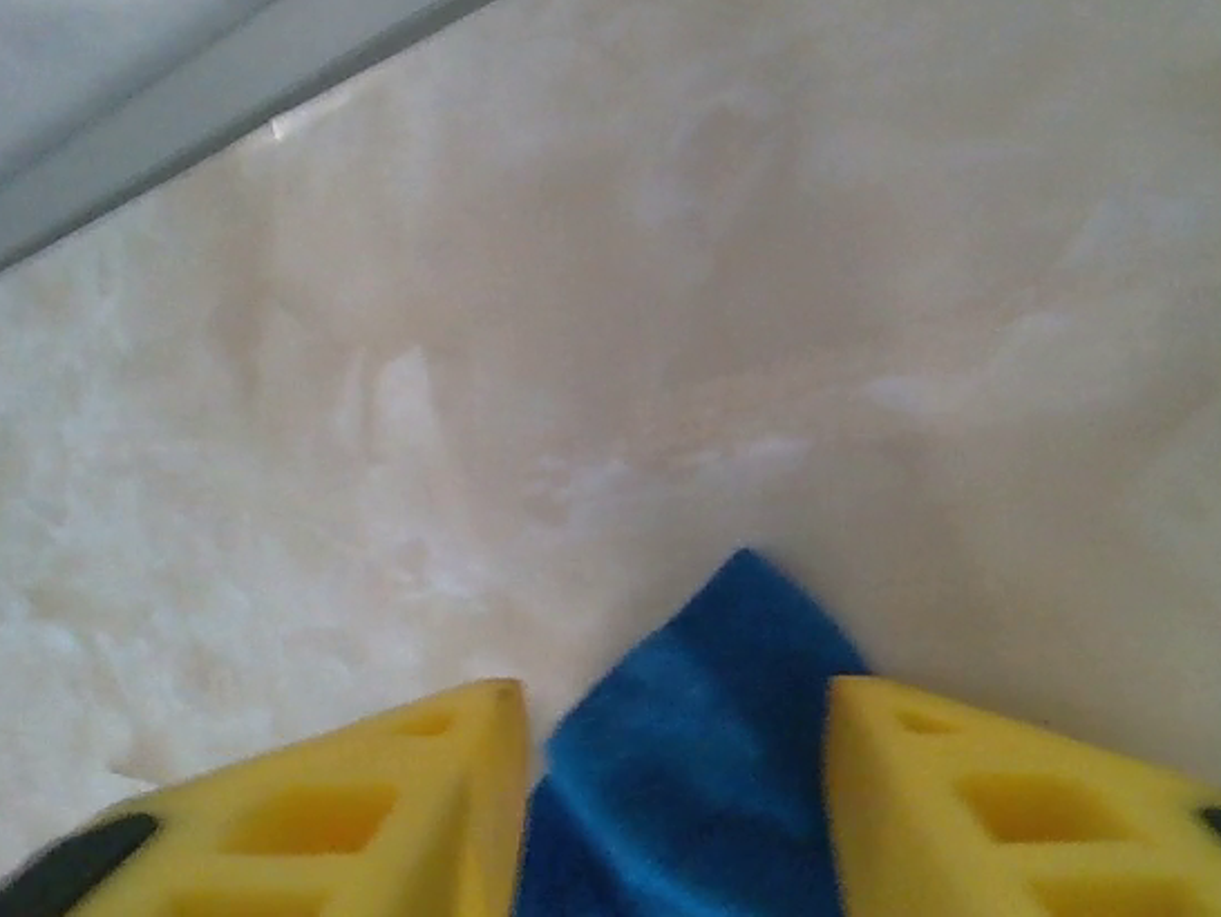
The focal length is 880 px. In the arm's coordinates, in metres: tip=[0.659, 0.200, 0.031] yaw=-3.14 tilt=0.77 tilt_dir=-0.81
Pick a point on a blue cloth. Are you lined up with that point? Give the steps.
Blue cloth: at (674, 806)
Where the gripper would land if it went straight down: (706, 711)
Offset right in the image ~ -0.003 m
Offset up in the image ~ -0.011 m
Image right, in the arm's axes = (cos(yaw), sin(yaw)) = (cos(-3.14), sin(-3.14)) = (-1.000, -0.002)
Image up, in the arm's axes = (-sin(yaw), cos(yaw)) = (0.002, -1.000)
Move = offset right * image right + offset up * image up = -0.003 * (-1.000, -0.002) + (-0.011) * (0.002, -1.000) = (0.003, 0.011) m
New position = tip + move = (0.659, 0.200) + (0.003, 0.011) = (0.662, 0.211) m
Length of the move = sqrt(0.003**2 + 0.011**2) = 0.011 m
Lined up (within 0.02 m)? 0.011 < 0.02, so yes
